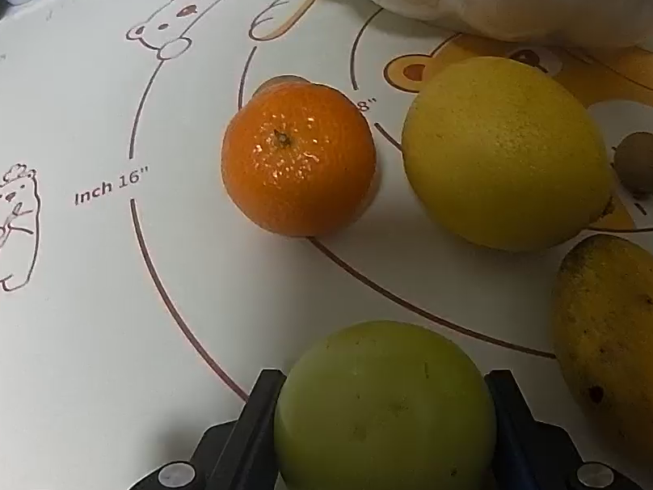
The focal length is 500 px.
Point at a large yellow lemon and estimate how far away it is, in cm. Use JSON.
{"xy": [503, 153], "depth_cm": 11.9}
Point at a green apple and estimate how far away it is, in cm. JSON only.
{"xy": [381, 424], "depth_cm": 8.7}
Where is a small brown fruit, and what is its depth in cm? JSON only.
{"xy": [642, 164], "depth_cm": 15.9}
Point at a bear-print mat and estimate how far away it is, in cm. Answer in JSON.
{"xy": [66, 319], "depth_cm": 14.3}
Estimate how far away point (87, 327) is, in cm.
14.2
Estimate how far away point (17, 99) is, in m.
0.218
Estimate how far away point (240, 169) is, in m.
0.135
